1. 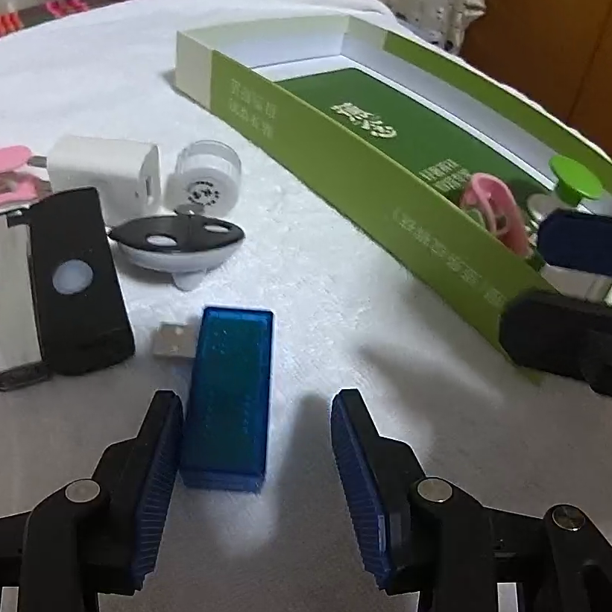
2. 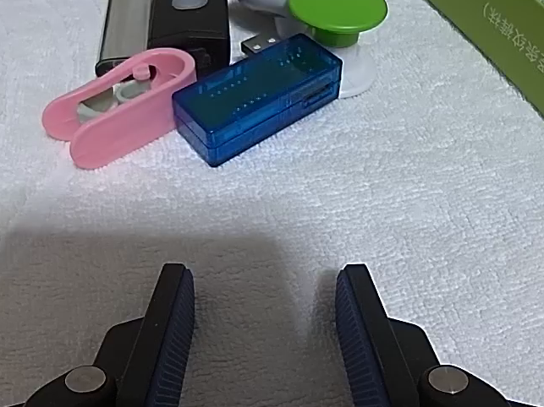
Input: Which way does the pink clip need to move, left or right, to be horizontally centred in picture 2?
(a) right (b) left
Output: a
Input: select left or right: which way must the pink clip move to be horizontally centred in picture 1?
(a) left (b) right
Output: a
